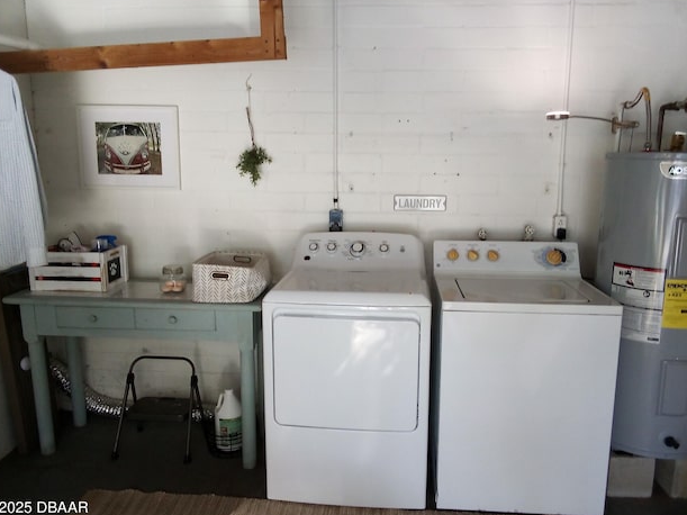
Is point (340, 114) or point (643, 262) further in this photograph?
point (340, 114)

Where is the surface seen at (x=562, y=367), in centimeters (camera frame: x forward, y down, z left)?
(214, 43, -85)

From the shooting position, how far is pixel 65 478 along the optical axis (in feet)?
8.42

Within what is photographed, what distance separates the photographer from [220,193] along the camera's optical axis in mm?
2936

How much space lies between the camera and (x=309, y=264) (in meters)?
2.74

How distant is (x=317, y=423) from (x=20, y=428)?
5.15 feet

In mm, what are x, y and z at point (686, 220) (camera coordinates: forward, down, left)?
(2153, -142, -1337)

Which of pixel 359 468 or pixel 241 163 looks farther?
pixel 241 163

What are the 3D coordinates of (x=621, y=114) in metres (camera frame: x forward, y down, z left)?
(2.68, -0.69, -1.34)

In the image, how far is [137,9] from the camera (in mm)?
2830

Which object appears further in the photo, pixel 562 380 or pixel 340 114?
pixel 340 114

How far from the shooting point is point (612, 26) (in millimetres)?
2634

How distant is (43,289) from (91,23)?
54.6 inches

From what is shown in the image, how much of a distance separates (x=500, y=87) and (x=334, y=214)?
1.03 meters

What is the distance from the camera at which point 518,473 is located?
7.36 feet

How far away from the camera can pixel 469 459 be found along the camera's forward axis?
225 centimetres

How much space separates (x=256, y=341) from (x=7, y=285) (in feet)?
4.02

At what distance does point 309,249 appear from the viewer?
276cm

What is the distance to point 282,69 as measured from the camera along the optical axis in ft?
9.21

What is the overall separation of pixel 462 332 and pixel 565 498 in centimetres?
82

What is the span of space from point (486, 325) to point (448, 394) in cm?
32
